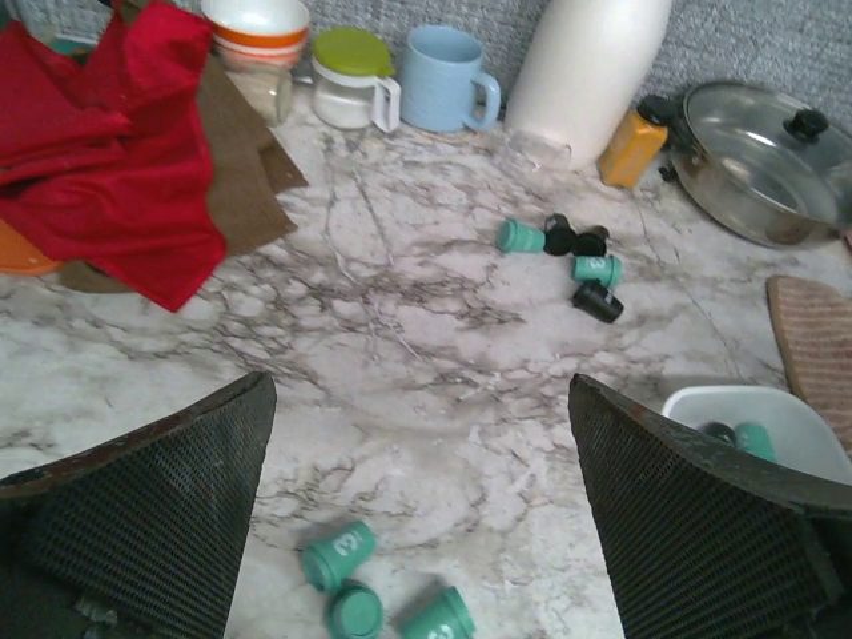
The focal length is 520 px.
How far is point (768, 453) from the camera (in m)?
0.438
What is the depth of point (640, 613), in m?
0.100
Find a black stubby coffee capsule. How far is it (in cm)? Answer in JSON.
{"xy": [593, 298], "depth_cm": 50.4}
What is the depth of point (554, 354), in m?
0.485
